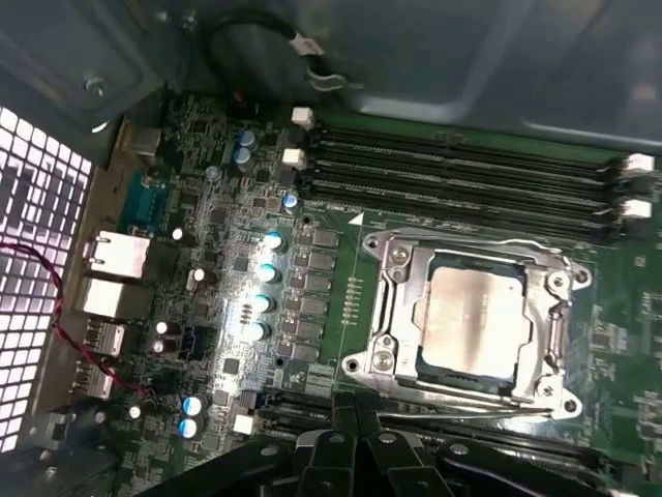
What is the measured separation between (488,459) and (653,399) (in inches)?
4.82

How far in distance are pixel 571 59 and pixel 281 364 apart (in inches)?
6.57

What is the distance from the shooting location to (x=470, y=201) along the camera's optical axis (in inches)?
7.56

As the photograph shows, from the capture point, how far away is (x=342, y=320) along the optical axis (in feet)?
0.62

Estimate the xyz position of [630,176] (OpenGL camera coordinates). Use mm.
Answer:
(132, 34, -177)

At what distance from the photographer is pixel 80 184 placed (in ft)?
0.53

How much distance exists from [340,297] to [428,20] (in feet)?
0.38

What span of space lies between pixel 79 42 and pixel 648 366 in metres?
0.25

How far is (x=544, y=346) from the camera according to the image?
0.17m

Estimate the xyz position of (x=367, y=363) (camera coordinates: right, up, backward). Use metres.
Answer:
(0.017, -0.048, -0.181)

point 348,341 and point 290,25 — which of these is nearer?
point 290,25

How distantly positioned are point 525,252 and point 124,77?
0.18m

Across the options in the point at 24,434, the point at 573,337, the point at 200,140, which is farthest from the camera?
the point at 200,140

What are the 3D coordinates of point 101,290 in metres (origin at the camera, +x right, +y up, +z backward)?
(-0.094, -0.015, -0.168)

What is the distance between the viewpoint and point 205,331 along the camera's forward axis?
0.626 feet

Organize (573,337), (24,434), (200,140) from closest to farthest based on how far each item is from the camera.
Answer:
(24,434) → (573,337) → (200,140)

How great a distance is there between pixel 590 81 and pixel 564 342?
0.350 feet

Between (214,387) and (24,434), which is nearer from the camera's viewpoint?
(24,434)

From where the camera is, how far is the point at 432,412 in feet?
0.59

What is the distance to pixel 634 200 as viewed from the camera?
17.2 centimetres

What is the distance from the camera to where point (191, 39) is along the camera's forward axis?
166 millimetres

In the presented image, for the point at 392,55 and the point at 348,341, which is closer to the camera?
the point at 392,55

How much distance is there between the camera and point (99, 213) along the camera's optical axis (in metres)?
0.17
